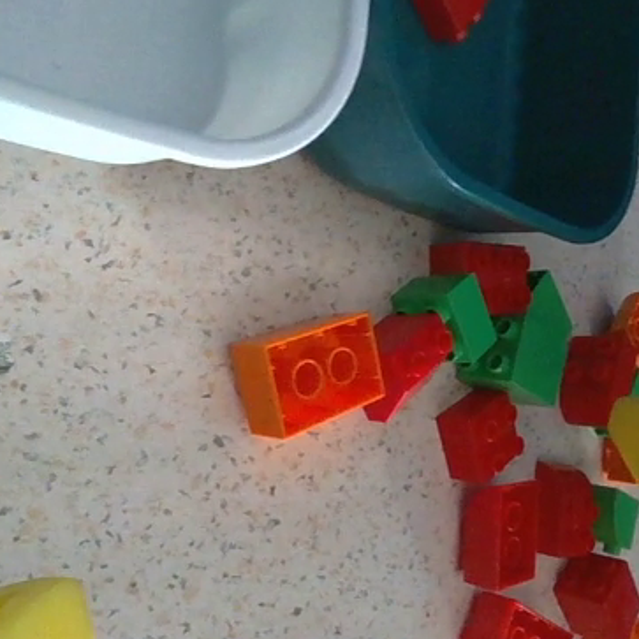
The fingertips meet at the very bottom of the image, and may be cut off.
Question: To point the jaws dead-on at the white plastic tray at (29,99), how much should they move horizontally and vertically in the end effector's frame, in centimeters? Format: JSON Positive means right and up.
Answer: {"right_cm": -6.7, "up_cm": 6.0}

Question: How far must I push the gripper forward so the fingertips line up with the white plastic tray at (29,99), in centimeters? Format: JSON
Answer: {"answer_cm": 6.4}

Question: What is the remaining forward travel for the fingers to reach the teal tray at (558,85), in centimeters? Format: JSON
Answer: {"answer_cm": 27.8}

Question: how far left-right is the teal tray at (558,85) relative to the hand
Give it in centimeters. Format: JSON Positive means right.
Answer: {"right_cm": 7.6}

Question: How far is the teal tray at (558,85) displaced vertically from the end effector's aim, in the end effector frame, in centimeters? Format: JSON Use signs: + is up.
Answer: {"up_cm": 4.4}

